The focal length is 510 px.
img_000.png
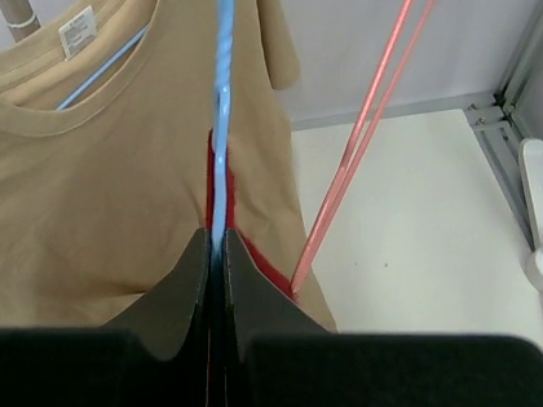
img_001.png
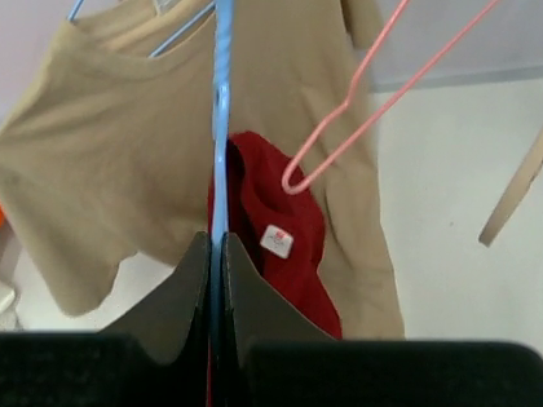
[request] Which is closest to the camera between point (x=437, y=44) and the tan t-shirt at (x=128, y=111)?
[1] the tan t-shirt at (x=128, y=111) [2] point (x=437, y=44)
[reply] 1
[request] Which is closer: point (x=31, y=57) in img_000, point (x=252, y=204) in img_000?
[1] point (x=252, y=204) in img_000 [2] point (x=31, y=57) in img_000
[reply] 2
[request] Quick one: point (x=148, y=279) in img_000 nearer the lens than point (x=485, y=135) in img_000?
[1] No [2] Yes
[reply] 2
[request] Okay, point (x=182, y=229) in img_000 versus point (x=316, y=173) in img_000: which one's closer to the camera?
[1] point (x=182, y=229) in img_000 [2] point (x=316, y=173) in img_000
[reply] 1
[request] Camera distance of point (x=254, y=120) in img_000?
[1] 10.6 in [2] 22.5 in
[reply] 2
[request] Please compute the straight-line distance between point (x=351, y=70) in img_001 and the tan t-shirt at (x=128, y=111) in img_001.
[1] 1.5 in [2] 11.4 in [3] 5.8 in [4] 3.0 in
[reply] 2
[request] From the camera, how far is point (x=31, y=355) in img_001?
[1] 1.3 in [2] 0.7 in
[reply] 1
